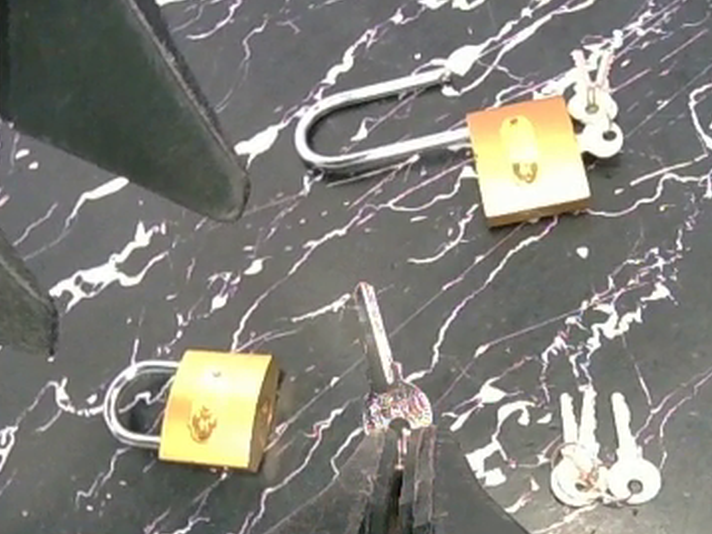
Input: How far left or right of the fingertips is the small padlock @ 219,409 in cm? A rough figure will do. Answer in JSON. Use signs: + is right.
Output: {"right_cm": -8}
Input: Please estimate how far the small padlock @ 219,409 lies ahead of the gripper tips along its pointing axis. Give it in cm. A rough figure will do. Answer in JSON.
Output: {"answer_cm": 10}
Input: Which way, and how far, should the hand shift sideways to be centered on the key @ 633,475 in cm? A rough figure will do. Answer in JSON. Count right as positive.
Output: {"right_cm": 8}
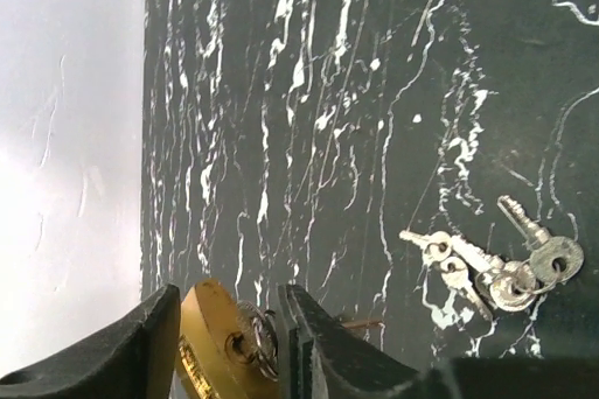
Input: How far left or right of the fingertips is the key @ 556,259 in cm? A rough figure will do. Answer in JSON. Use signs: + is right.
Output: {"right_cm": 13}
